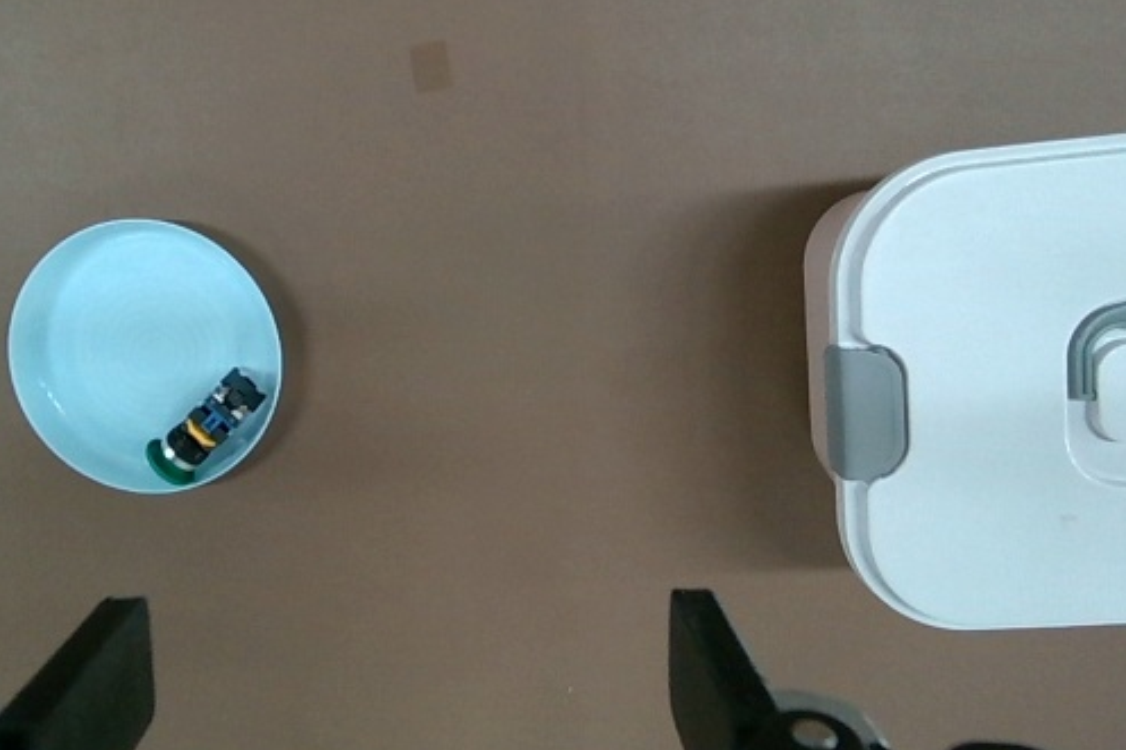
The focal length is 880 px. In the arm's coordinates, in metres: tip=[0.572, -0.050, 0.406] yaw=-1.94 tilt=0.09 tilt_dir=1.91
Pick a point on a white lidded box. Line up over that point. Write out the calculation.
White lidded box: at (1007, 293)
Spot straight below the gripper: (497, 280)
Error right in the image ≈ 0.244 m
Error up in the image ≈ 0.015 m
Image right, in the arm's axes = (cos(yaw), sin(yaw)) = (cos(-1.94), sin(-1.94)) = (-0.361, -0.933)
Image up, in the arm's axes = (-sin(yaw), cos(yaw)) = (0.933, -0.361)
Move = error right · image right + error up · image up = 0.244 · (-0.361, -0.933) + 0.015 · (0.933, -0.361) = (-0.074, -0.233) m
New position = tip + move = (0.572, -0.050) + (-0.074, -0.233) = (0.498, -0.283) m
Distance to move = √((-0.074)² + (-0.233)²) = 0.244 m
Lined up to begin with (within 0.02 m)? 0.244 ≥ 0.02, so no
